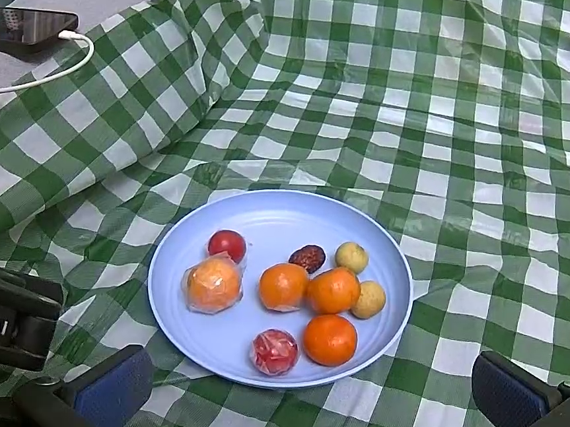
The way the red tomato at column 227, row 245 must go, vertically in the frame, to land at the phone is up.
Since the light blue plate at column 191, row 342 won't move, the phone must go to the right in the image to meet it.
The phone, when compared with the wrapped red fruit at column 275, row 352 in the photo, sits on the left.
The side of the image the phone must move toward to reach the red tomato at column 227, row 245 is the right.
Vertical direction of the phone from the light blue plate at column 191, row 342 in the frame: up
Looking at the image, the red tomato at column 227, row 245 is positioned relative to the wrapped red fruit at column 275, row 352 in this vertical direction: up.
